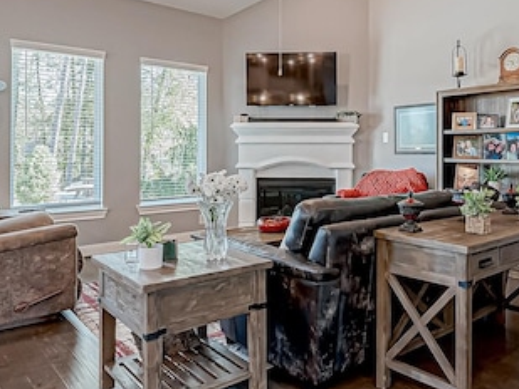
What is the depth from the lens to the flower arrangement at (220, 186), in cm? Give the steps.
Edge pixels: (188, 187), (246, 184)
Actual size across the line of sight ≈ 29.0 cm
Size in the image = sqrt((246 - 188)^2 + (187 - 184)^2) = 58 px
Focal length ≈ 470 px
Depth = focal length * actual size / size in the image = 470 * 29.0 / 58 = 235.0 cm
